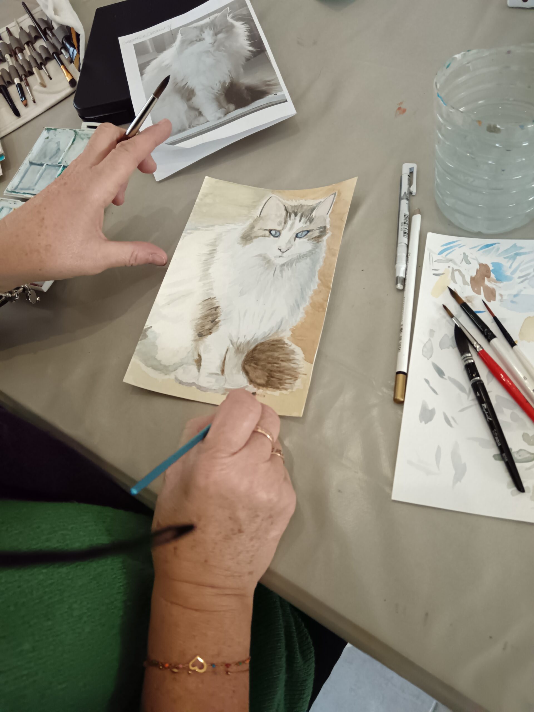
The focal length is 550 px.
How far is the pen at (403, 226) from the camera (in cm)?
44.5
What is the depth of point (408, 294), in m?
0.414
